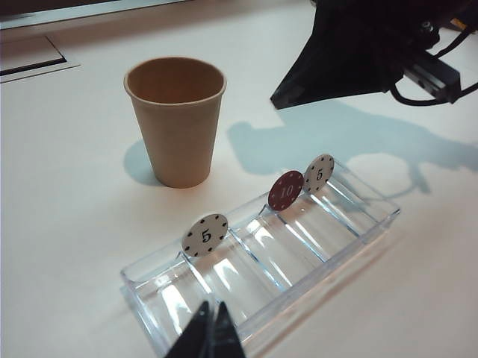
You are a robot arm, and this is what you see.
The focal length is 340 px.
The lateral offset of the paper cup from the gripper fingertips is 4.2 centimetres left.
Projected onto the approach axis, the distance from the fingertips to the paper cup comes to 17.1 centimetres.
